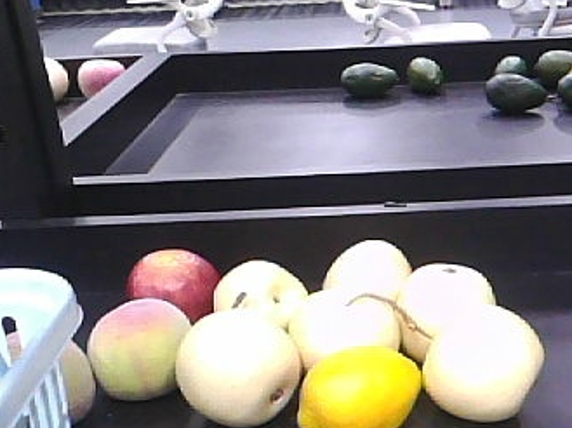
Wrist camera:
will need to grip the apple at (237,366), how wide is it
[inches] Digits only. 3.2
